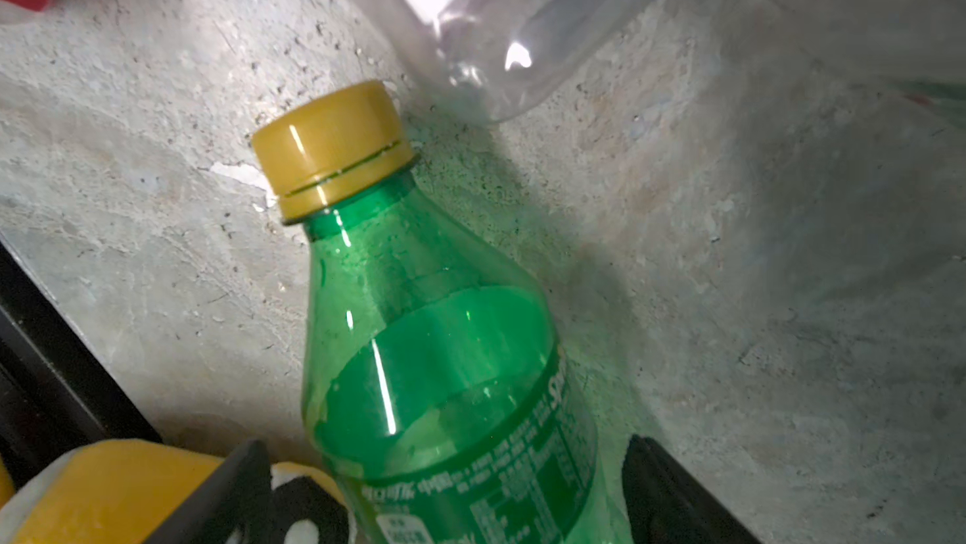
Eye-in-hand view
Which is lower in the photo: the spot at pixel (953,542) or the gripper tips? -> The spot at pixel (953,542).
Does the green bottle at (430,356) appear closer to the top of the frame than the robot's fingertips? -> Yep.
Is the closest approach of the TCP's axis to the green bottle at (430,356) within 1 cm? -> Nope.
